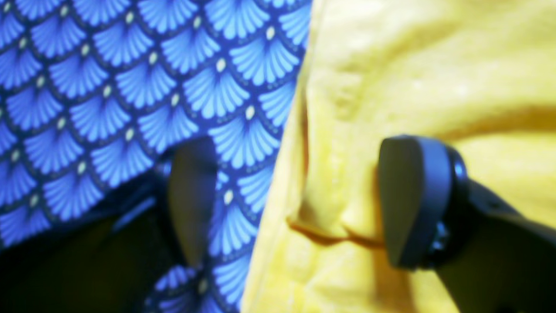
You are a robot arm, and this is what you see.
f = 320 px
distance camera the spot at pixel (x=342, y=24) 5 inches.
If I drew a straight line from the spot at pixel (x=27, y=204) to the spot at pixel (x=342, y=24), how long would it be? 7 inches.
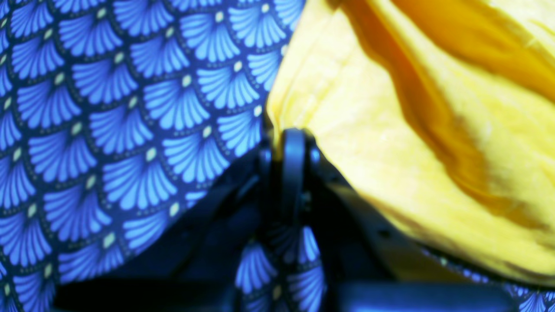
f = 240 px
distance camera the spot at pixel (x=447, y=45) 5 inches.
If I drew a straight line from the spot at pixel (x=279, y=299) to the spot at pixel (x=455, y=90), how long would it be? 5 inches.
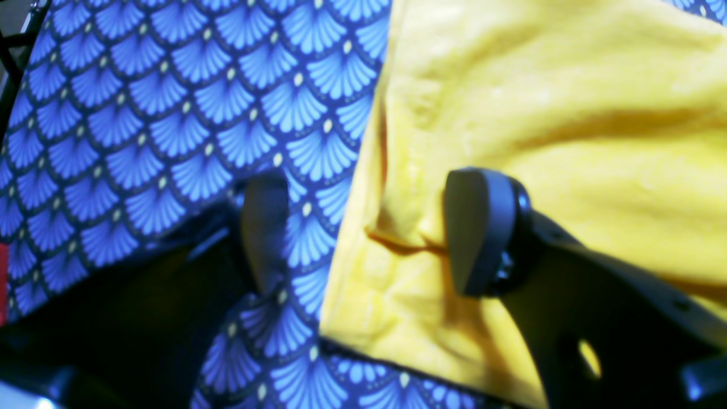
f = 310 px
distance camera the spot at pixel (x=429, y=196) 5 inches.
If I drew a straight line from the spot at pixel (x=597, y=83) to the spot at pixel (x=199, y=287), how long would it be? 6 inches.
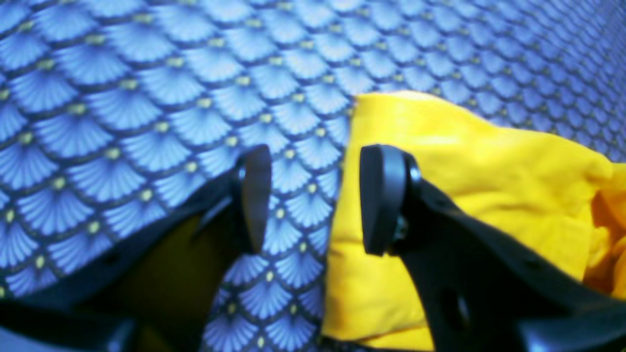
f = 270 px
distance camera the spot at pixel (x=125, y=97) 6 inches.
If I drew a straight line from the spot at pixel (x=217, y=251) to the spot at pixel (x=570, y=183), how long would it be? 10 inches.
